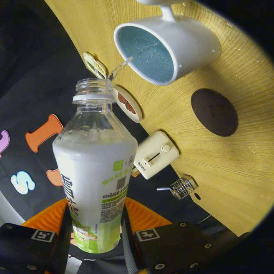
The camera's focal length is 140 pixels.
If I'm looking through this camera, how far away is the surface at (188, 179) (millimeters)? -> Depth: 504 mm.
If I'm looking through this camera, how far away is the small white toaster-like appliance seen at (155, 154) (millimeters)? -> Depth: 430 mm.
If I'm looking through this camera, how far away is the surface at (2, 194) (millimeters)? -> Depth: 743 mm.
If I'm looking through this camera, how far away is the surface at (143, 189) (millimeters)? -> Depth: 773 mm.
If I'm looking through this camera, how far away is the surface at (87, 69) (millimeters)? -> Depth: 773 mm.
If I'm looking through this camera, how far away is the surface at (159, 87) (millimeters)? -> Depth: 310 mm.
